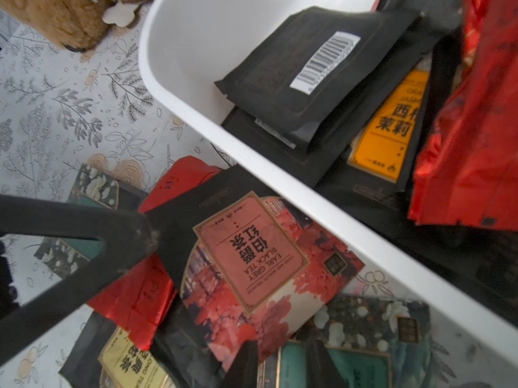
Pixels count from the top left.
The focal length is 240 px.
With the gripper fingers opening to 0.6 in, is the pink label near (259, 257) too wide to fit between them?
[1] No [2] Yes
=> [2] Yes
Taking the pink label near (259, 257) as the fixed target, in which direction, right or left, must the yellow label near (379, 153) travel within the frame?
[1] right [2] left
=> [2] left
To drag the yellow label near (379, 153) across to the pink label near (259, 257), does it go up or down in the image?
[1] down [2] up
=> [1] down
